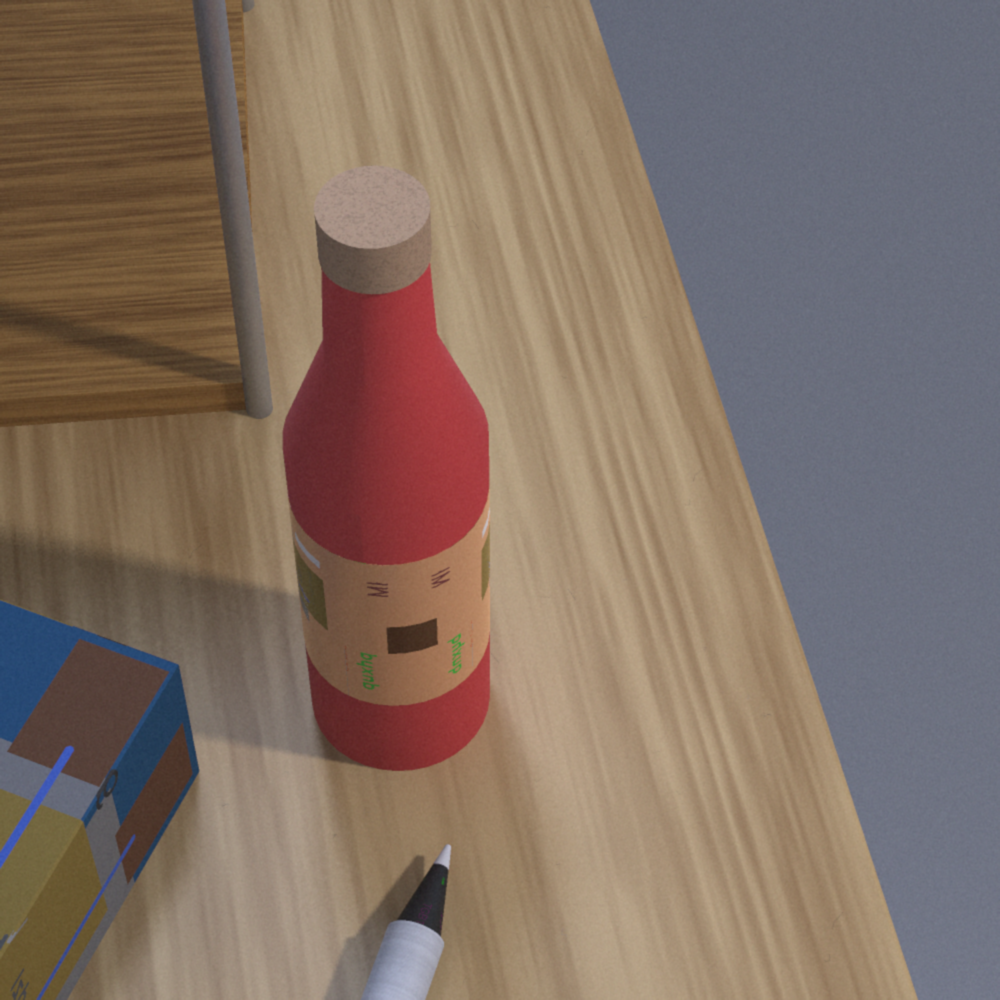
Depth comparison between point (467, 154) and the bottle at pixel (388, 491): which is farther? point (467, 154)
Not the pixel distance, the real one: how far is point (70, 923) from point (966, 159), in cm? 162.4 centimeters
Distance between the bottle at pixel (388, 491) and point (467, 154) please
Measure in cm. 32.2 centimeters
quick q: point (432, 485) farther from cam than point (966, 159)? no
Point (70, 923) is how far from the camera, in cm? 69.5 centimeters
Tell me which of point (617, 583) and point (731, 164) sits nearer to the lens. point (617, 583)
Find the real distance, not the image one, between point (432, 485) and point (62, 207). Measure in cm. 30.9 centimeters
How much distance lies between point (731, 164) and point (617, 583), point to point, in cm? 139.2 centimeters
